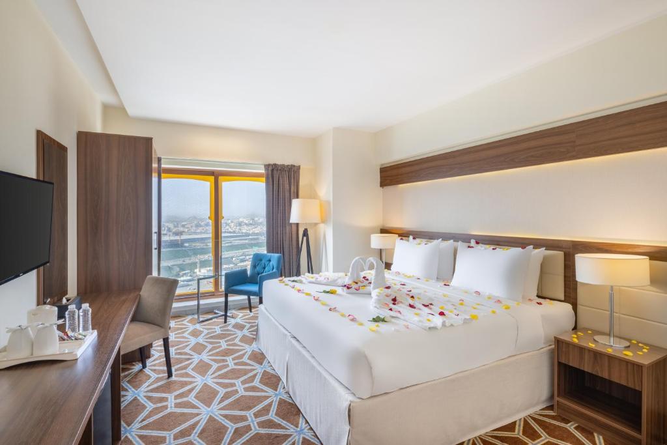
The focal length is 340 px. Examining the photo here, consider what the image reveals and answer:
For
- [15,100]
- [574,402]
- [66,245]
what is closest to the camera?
[15,100]

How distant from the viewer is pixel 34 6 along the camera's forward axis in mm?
2197

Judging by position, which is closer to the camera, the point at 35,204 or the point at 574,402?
the point at 35,204

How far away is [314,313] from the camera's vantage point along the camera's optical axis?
2463 mm

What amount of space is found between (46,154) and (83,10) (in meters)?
1.02

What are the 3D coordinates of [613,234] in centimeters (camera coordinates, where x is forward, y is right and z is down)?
(253, 211, 9)

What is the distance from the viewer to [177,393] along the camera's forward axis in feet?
8.79

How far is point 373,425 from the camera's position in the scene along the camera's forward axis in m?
1.81

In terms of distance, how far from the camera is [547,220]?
2973mm

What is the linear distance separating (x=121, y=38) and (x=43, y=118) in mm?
794

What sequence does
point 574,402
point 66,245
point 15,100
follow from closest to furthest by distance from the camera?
1. point 15,100
2. point 574,402
3. point 66,245

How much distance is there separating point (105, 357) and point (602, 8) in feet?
11.7

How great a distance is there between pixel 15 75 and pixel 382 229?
4.16 meters

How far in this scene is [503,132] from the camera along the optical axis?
326cm

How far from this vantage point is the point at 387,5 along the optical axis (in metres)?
2.12

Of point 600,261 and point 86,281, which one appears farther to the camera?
point 86,281

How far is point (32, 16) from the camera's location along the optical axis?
216cm

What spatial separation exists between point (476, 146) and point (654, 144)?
4.90 feet

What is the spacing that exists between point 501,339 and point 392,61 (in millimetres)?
2333

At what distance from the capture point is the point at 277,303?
3096 mm

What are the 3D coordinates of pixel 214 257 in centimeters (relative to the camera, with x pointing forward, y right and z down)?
(518, -183, 53)

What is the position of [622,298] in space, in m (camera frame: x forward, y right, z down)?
(2.45, 2.10, 0.55)
